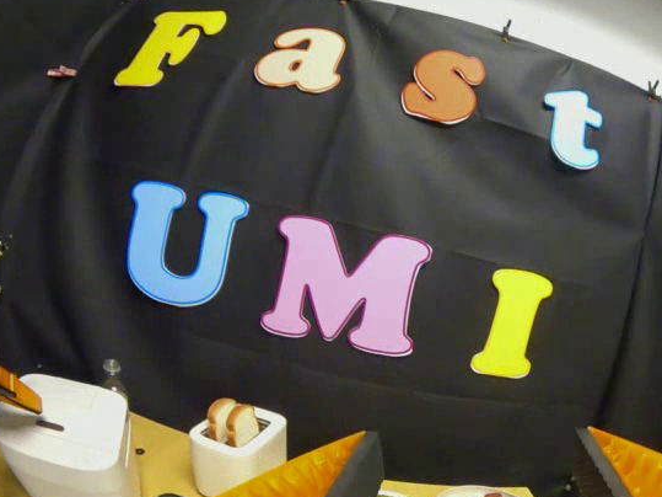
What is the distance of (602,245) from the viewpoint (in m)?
0.868

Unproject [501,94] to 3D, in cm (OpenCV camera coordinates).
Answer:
(44.0, -49.9, 95.0)

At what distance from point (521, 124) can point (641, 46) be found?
3.083 feet

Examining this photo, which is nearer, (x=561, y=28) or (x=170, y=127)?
(x=170, y=127)

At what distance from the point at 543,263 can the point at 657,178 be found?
0.580 metres

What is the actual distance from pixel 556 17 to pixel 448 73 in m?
0.709

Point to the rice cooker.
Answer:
[63, 453]

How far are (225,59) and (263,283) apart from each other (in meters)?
0.681

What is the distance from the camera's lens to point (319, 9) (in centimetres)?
99.2

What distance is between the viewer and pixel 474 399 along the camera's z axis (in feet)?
2.748

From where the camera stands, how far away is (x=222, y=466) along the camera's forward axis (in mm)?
552

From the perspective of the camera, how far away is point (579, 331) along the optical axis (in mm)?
838

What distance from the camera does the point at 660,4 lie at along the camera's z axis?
1.104 m

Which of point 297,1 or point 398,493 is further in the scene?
point 297,1

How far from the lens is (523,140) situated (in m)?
0.928

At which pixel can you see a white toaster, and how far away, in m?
(236, 441), 0.592 m

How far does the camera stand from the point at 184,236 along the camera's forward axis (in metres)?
0.929

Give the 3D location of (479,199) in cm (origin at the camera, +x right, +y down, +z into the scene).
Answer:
(35.7, -13.7, 90.6)

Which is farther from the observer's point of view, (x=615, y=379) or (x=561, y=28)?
(x=561, y=28)
